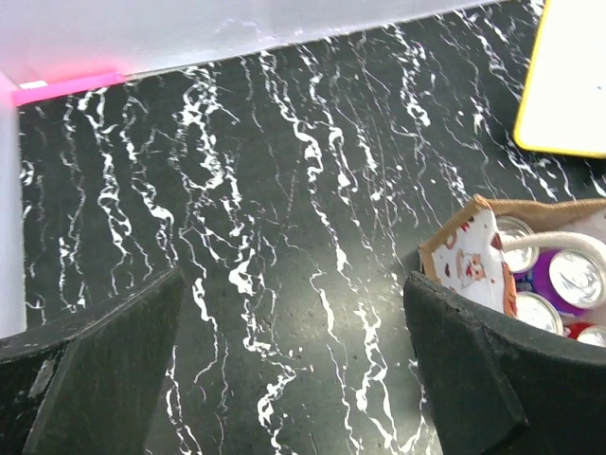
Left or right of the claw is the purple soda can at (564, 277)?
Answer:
right
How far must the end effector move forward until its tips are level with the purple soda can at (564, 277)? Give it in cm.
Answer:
10.4cm
